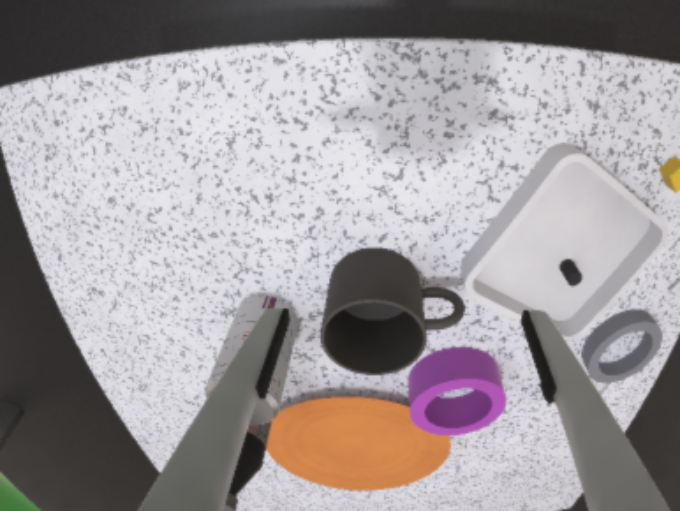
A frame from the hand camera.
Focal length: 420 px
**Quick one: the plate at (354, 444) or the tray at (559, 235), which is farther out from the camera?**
The farther one is the plate.

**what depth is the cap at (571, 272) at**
Around 0.356 m.

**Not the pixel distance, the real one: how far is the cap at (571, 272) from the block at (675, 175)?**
About 0.139 m, straight-line.

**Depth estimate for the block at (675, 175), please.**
0.294 m from the camera.

